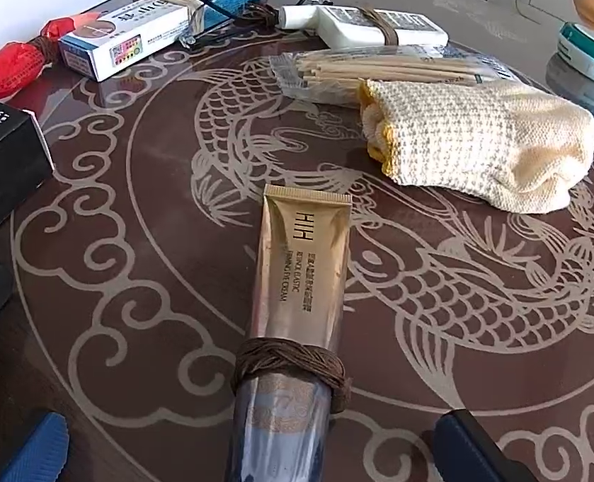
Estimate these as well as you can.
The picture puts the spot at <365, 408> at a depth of 12 cm.
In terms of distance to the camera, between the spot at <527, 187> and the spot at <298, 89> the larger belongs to the spot at <298, 89>.
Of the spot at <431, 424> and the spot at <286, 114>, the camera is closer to the spot at <431, 424>.
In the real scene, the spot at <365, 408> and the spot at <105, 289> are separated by 9 cm, point to point.
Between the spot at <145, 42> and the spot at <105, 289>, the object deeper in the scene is the spot at <145, 42>.
